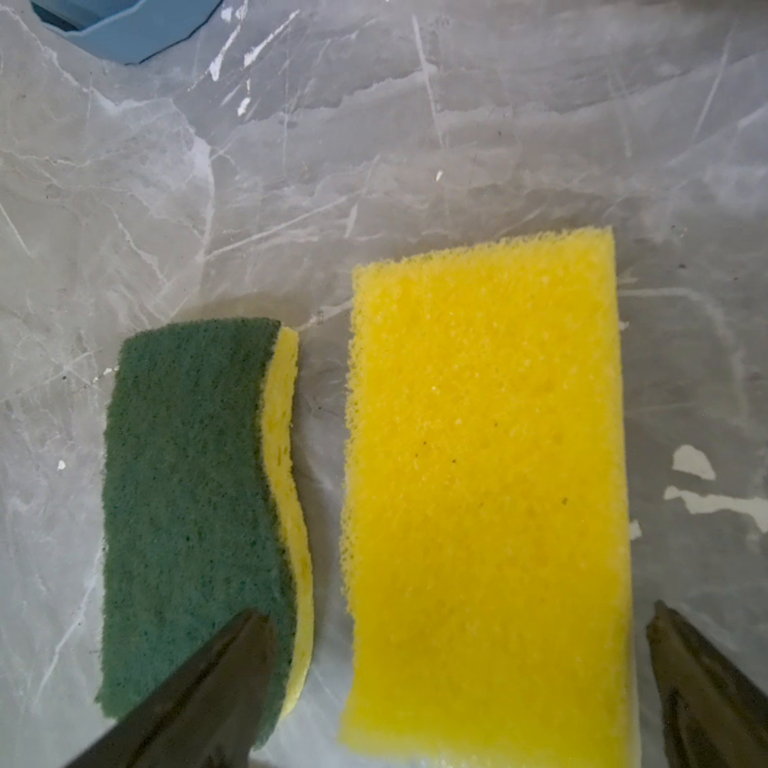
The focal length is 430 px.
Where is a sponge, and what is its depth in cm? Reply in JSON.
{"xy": [207, 532], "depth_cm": 12.2}
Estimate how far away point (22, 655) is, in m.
0.172
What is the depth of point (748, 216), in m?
0.108
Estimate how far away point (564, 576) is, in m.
0.093
